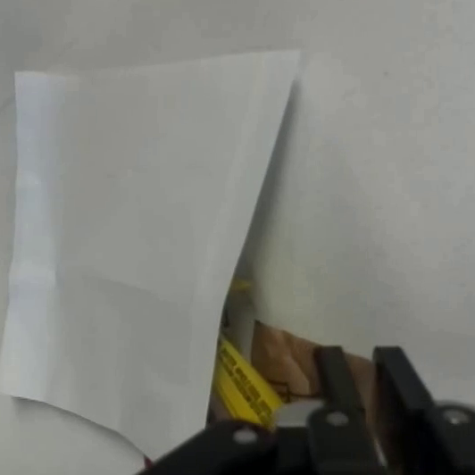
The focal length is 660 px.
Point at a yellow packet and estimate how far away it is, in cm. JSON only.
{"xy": [246, 386], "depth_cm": 18.1}
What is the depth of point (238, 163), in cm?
19.6
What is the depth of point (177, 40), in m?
0.21
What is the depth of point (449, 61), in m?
0.17
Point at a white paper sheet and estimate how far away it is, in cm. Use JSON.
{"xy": [131, 221], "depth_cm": 22.2}
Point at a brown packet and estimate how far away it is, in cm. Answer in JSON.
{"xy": [283, 363], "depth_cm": 18.2}
